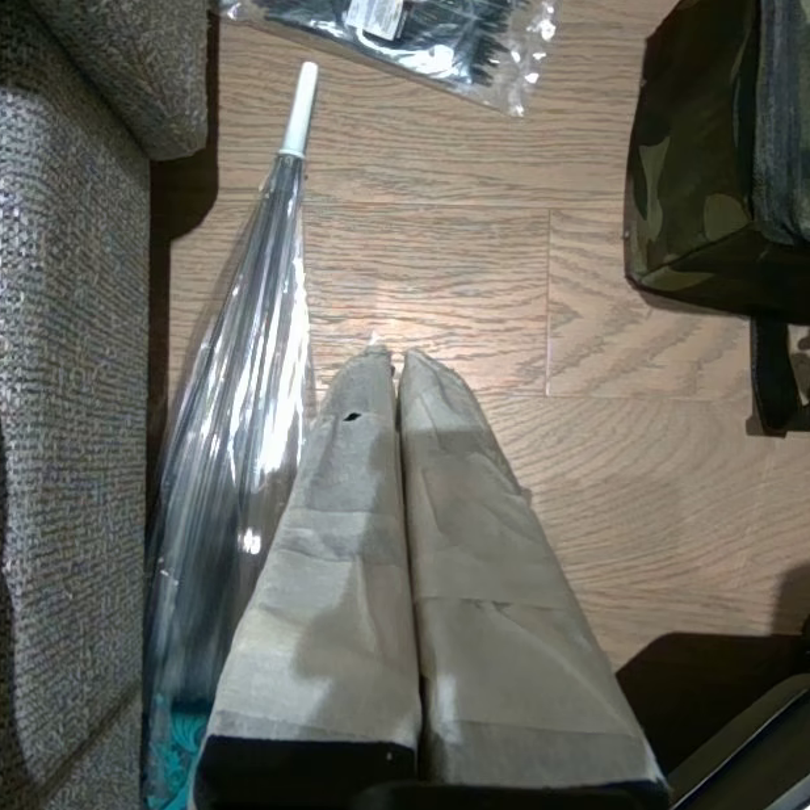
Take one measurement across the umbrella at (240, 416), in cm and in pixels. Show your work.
Real size ≈ 41.8 cm
Edges: (144, 801), (304, 162)
Size in the image = sqrt((304 - 144)^2 + (801 - 162)^2) = 659 px
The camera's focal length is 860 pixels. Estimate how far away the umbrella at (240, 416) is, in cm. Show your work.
Distance from the camera = focal length * real size / size in the image = 860 * 41.8 / 659 = 54.5 cm
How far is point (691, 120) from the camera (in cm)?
49.3
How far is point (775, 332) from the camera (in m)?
0.582
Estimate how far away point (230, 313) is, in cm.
57.1
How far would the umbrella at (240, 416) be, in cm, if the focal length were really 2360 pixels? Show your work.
Distance from the camera = focal length * real size / size in the image = 2360 * 41.8 / 659 = 149.7 cm
